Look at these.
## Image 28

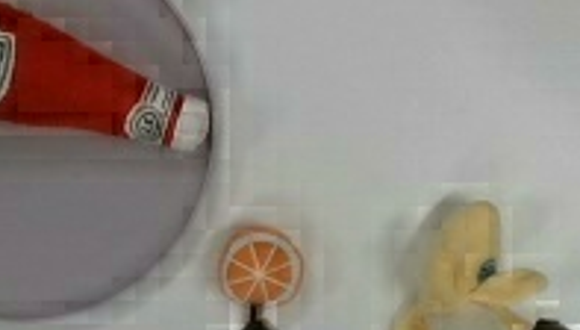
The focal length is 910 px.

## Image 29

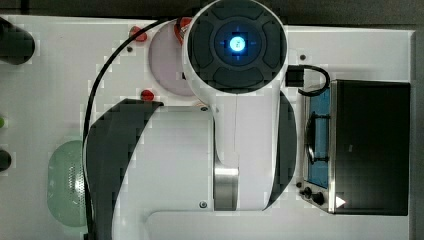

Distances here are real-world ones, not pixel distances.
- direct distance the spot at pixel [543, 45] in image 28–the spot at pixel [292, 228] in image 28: 210 mm.
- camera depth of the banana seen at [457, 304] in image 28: 615 mm.
